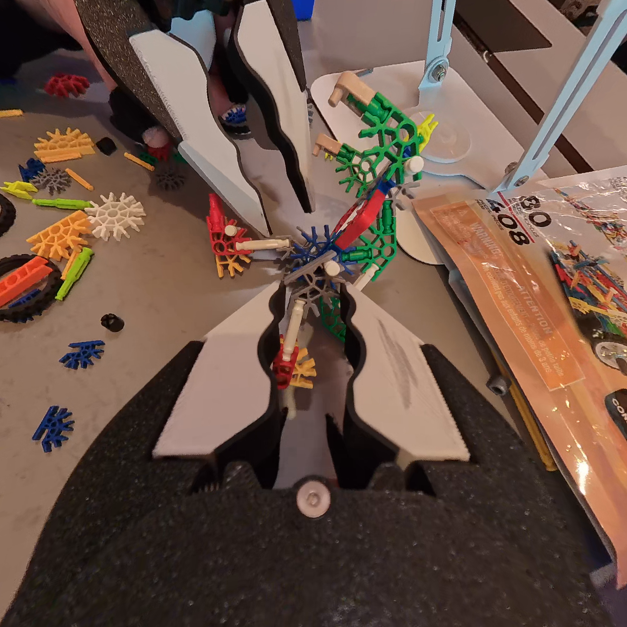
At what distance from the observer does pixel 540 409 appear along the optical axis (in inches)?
6.33

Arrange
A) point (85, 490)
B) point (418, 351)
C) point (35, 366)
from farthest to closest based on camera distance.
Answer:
point (35, 366) → point (418, 351) → point (85, 490)

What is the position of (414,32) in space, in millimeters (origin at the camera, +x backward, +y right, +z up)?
(-336, 117, 328)

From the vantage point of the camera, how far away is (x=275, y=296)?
0.404ft

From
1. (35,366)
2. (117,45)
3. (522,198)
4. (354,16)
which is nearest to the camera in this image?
(117,45)

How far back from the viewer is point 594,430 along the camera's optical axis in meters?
0.16

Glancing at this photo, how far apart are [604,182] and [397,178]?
0.27 metres

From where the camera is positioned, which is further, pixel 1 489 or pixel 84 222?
pixel 84 222

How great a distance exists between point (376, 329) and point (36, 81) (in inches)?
14.08

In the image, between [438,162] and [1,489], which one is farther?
[438,162]

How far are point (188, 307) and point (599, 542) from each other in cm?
27.2

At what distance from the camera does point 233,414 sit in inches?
2.80

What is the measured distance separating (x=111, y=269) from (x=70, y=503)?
17.4 cm

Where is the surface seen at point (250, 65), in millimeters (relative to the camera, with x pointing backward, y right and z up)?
(-147, -32, 126)

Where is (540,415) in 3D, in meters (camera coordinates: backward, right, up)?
(-0.160, 0.128, -0.057)

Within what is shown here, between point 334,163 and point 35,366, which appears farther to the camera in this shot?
point 334,163

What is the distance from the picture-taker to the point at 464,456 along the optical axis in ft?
0.20

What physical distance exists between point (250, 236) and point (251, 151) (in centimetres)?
8.9

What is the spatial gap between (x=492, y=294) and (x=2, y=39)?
1.217 feet

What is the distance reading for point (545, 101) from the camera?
0.31 meters

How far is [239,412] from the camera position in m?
0.07

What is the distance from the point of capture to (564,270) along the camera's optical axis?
0.22 metres

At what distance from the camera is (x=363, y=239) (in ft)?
0.50
